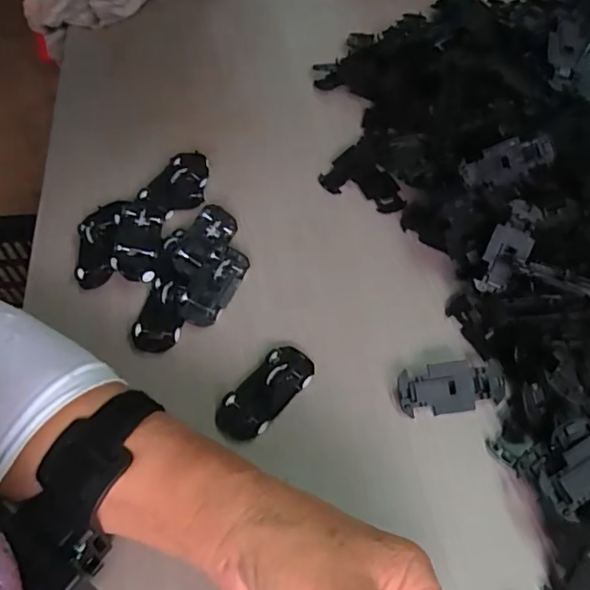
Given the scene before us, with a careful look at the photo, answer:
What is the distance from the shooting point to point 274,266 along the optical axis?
1.294 feet

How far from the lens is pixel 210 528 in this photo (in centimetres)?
23.5

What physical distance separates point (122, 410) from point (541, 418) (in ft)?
0.745

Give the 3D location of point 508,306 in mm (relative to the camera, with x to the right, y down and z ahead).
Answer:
(135, 7, 334)

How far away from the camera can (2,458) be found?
26.2cm

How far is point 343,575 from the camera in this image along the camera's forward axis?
0.209 metres

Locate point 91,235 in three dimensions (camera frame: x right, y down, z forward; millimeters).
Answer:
(-144, -43, 388)

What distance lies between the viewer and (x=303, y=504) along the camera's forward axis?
0.761 ft

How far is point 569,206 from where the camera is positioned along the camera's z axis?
13.55 inches

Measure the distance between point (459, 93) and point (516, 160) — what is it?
83 mm

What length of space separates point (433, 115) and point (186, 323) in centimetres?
25.7

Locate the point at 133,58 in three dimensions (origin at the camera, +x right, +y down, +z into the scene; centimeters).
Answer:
(-18.2, -26.7, 60.4)

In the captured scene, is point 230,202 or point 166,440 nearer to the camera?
point 166,440

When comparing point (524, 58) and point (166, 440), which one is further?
point (524, 58)

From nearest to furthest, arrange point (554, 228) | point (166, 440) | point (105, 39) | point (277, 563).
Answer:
point (277, 563) < point (166, 440) < point (554, 228) < point (105, 39)

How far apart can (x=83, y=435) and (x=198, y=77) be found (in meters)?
0.481

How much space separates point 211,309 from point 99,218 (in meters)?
0.115

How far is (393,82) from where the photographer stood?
46.9 centimetres

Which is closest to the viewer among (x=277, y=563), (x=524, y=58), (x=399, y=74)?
(x=277, y=563)

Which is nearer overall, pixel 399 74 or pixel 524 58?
pixel 524 58

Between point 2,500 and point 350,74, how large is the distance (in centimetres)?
44.1

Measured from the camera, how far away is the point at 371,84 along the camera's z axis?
0.492 m

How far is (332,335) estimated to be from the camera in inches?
14.13
